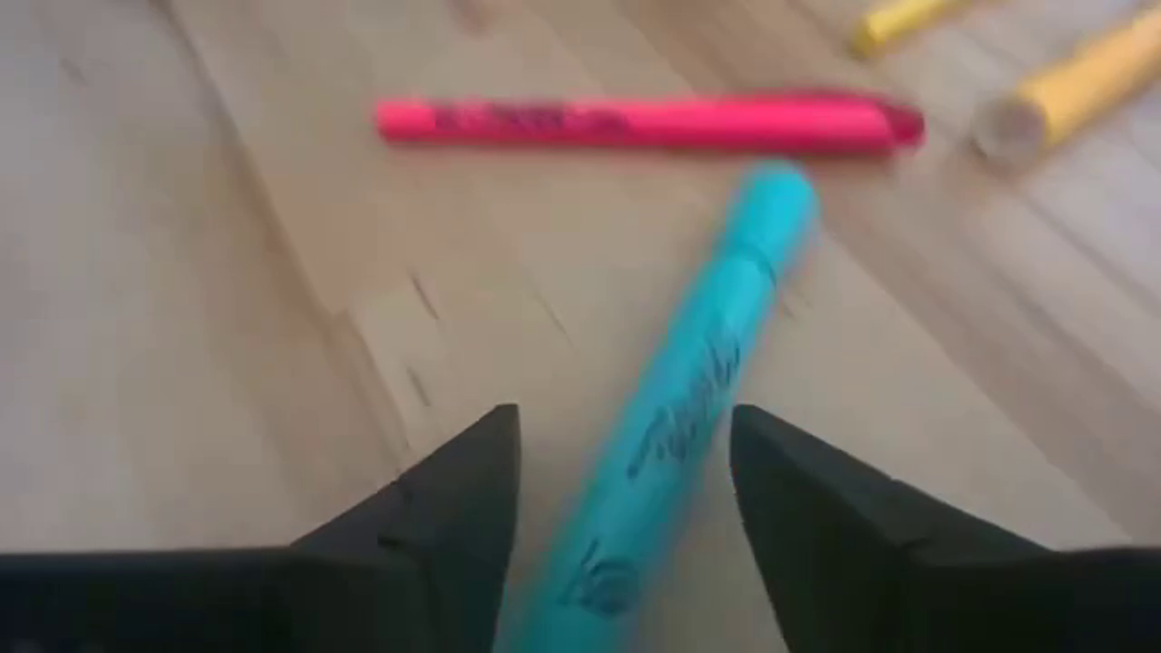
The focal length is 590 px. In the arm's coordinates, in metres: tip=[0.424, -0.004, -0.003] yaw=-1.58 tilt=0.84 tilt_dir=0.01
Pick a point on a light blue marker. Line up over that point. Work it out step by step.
Light blue marker: pixel (699, 370)
Going straight down, the gripper lands at: (632, 429)
Error right in the image ~ 0.013 m
Error up in the image ~ 0.010 m
Image right, in the arm's axes = (cos(yaw), sin(yaw)) = (cos(-1.58), sin(-1.58)) = (-0.009, -1.000)
Image up, in the arm's axes = (-sin(yaw), cos(yaw)) = (1.000, -0.009)
Move = error right * image right + error up * image up = 0.013 * (-0.009, -1.000) + 0.010 * (1.000, -0.009) = (0.010, -0.013) m
New position = tip + move = (0.424, -0.004) + (0.010, -0.013) = (0.434, -0.017) m
Length of the move = sqrt(0.010**2 + (-0.013)**2) = 0.016 m
Lined up before the move (within 0.02 m)? 0.016 < 0.02, so yes
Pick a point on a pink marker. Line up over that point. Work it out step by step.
Pink marker: pixel (634, 124)
Going straight down, the gripper lands at: (632, 429)
Error right in the image ~ 0.003 m
Error up in the image ~ 0.078 m
Image right, in the arm's axes = (cos(yaw), sin(yaw)) = (cos(-1.58), sin(-1.58)) = (-0.009, -1.000)
Image up, in the arm's axes = (-sin(yaw), cos(yaw)) = (1.000, -0.009)
Move = error right * image right + error up * image up = 0.003 * (-0.009, -1.000) + 0.078 * (1.000, -0.009) = (0.078, -0.004) m
New position = tip + move = (0.424, -0.004) + (0.078, -0.004) = (0.502, -0.008) m
Length of the move = sqrt(0.078**2 + (-0.004)**2) = 0.078 m
Lined up before the move (within 0.02 m)? 0.078 >= 0.02, so no
